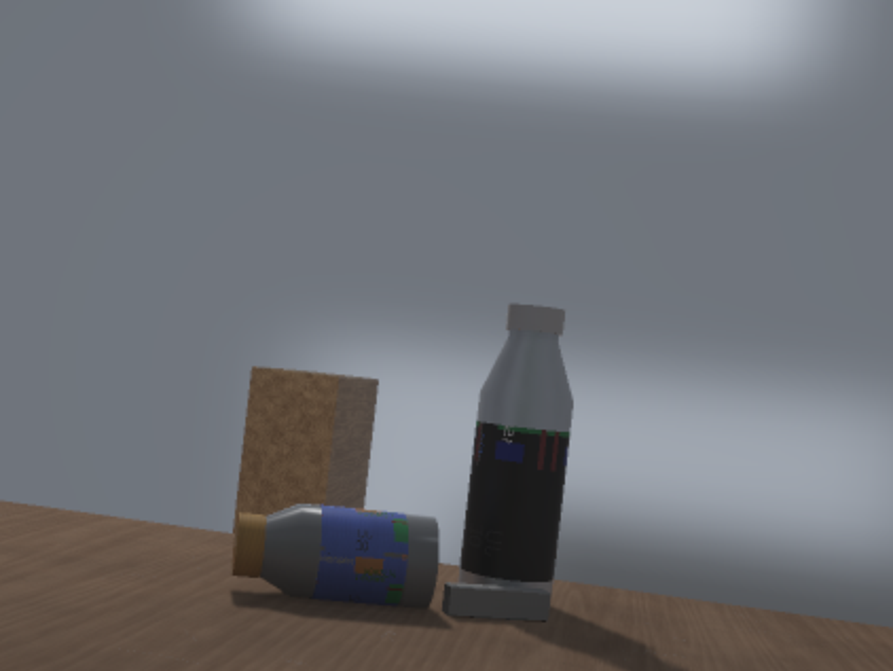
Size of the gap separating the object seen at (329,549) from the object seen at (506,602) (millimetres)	7
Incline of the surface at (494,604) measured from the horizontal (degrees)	90
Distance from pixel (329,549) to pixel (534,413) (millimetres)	129
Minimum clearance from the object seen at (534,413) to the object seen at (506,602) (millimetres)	14
